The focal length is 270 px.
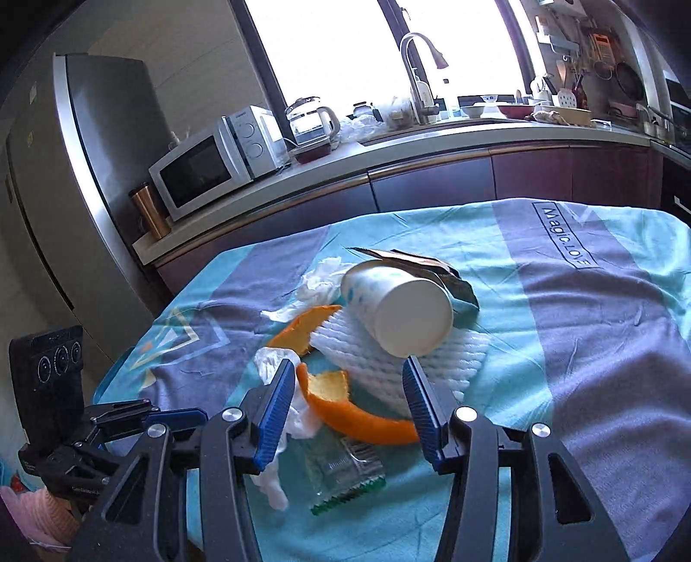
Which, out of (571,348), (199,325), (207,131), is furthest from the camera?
(207,131)

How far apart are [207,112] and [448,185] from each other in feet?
3.573

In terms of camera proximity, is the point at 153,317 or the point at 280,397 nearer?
the point at 280,397

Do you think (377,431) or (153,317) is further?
(153,317)

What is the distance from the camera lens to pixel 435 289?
0.494 ft

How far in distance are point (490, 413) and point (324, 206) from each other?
60.0 cm

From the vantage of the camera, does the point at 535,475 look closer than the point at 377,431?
Yes

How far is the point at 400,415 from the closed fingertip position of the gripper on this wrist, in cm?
5.3

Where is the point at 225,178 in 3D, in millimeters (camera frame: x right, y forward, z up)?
(-394, 728, 392)

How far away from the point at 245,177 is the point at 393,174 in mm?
461

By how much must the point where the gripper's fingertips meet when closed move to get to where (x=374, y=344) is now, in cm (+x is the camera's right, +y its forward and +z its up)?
(1.7, 4.8, 0.6)

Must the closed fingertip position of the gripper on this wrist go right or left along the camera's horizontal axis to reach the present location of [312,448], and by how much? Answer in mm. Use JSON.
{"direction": "left", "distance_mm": 23}

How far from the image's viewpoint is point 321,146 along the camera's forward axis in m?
0.747

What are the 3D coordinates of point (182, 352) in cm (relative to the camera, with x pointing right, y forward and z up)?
(-21.6, 29.5, -6.8)

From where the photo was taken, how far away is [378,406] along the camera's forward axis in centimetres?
16.2

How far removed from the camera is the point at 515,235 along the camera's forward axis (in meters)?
0.265

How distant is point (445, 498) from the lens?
107 millimetres

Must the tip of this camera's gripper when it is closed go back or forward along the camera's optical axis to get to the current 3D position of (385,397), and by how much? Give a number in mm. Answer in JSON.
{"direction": "forward", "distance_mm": 27}

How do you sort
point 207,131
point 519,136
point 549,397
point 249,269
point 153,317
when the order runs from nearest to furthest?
point 549,397
point 249,269
point 519,136
point 207,131
point 153,317

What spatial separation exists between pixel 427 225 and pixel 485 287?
0.507ft

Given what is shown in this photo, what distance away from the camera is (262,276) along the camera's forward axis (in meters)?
0.383

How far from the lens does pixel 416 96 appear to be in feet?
2.688

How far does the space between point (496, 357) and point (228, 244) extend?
2.310 feet

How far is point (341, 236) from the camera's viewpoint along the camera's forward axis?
1.285 feet

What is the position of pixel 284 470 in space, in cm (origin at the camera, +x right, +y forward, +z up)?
(-4.1, 14.5, -11.3)

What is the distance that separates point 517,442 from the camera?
0.064 metres

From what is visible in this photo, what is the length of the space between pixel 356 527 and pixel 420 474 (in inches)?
1.91
